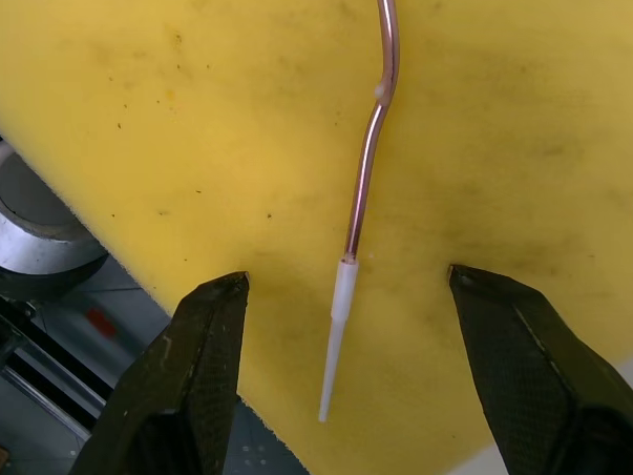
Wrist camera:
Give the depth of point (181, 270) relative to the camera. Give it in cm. Approximately 10.5 cm.
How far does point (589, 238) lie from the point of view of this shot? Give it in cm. Approximately 9.4 cm.
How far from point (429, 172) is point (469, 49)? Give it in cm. Approximately 2.7 cm.
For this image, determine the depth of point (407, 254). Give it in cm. Approximately 9.9 cm.
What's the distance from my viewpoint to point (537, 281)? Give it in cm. Approximately 9.8 cm.
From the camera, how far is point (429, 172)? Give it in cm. Approximately 9.3 cm.
